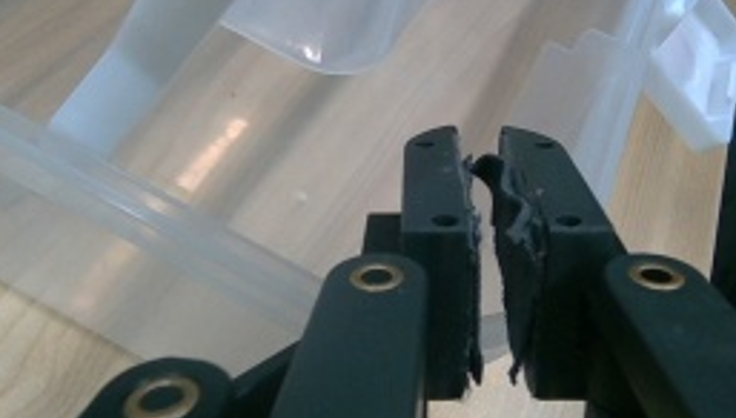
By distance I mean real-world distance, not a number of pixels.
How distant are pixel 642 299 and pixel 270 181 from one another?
6.92 inches

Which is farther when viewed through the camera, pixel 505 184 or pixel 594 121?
pixel 594 121

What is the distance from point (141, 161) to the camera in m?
0.226

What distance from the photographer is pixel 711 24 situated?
21.8cm

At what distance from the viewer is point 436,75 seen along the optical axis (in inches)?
10.86

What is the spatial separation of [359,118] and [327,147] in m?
0.021

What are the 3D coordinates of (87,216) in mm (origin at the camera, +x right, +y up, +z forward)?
(-46, -1, 109)

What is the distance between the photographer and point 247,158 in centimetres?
23.4

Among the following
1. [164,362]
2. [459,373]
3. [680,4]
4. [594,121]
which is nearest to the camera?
[164,362]

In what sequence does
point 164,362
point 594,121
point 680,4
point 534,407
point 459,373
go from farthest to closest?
point 534,407 > point 680,4 > point 594,121 > point 459,373 > point 164,362

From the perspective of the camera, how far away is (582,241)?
0.262ft

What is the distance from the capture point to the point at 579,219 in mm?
82

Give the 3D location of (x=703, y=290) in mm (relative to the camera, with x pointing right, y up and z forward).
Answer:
(39, -10, 69)

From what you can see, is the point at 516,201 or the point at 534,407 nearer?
the point at 516,201

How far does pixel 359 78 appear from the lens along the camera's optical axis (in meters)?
0.266

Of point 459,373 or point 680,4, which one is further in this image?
point 680,4

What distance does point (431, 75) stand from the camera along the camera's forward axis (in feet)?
0.904

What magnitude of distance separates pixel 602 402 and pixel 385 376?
0.117ft

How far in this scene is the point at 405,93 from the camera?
0.875 ft

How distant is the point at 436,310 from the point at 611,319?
2.4 cm

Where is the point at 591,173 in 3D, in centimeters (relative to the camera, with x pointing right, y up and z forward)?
(4.3, 0.7, 11.5)

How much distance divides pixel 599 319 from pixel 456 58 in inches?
8.90

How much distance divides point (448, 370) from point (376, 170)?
0.159m
